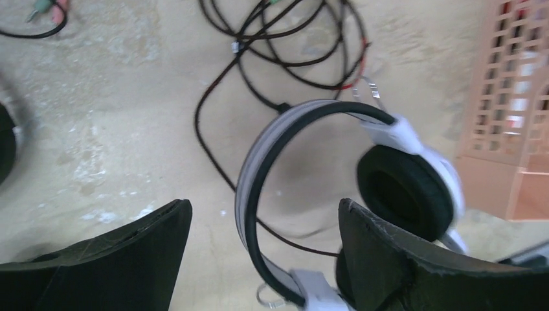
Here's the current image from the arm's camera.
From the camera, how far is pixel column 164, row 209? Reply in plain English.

The depth is 0.119 m.

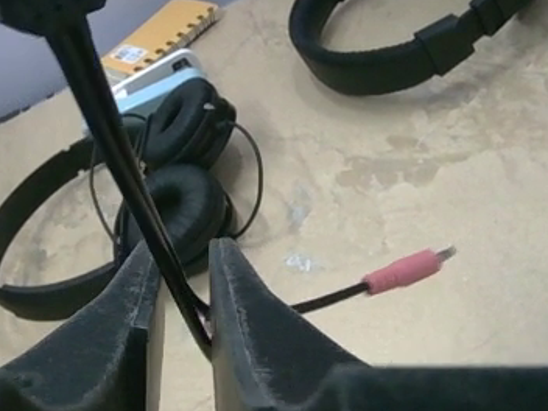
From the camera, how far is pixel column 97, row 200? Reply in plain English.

The depth is 0.485 m.

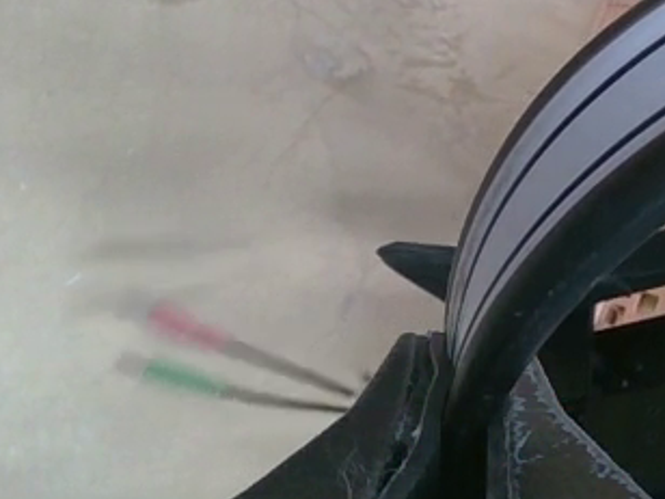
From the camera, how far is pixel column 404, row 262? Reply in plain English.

The depth is 0.379 m.

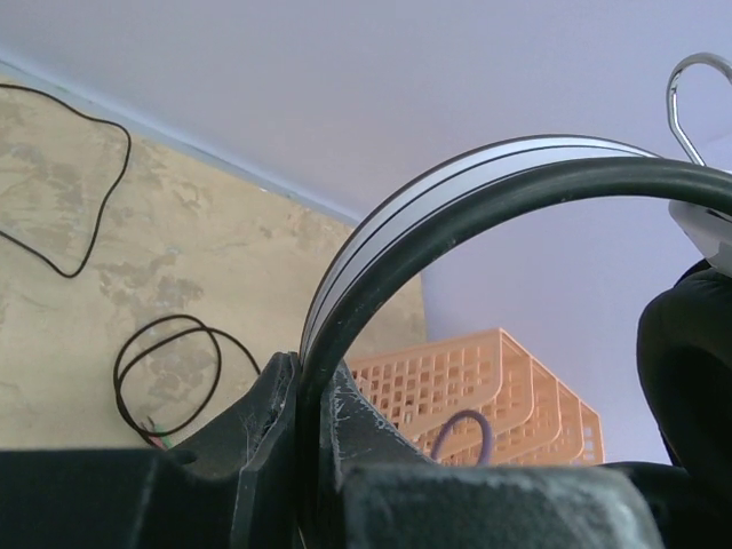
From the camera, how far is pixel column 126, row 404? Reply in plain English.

The depth is 0.494 m.

